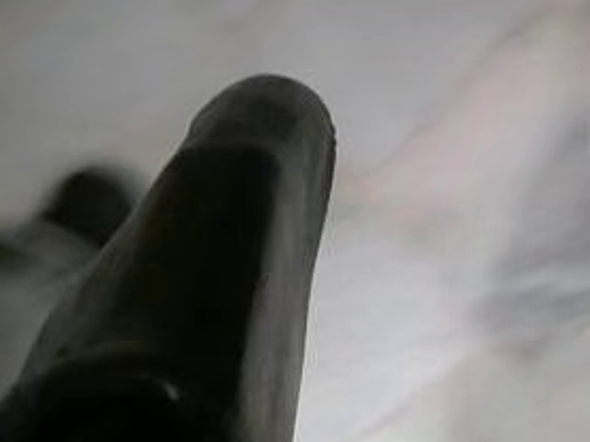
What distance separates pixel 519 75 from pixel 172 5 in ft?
0.833

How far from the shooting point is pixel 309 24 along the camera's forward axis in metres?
0.600

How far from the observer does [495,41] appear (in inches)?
24.35

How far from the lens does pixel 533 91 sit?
629 millimetres

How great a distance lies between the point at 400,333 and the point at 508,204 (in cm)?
12.6

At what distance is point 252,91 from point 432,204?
54.0 centimetres

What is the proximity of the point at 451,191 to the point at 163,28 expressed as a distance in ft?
0.765

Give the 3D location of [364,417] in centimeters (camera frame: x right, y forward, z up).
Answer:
(5.3, 65.1, -14.6)

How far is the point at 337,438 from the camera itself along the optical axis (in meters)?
0.651

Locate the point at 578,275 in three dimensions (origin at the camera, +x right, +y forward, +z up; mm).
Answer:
(223, 659, -44)

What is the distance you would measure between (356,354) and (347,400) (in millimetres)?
36

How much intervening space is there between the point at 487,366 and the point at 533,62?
0.237 meters

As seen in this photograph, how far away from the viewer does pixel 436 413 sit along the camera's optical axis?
65.9cm

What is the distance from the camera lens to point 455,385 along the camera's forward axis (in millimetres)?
658

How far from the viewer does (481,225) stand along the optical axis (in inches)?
25.14

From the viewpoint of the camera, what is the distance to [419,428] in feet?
2.163

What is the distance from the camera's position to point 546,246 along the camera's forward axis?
0.650 metres

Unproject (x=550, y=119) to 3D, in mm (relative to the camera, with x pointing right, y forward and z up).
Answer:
(195, 635, 77)
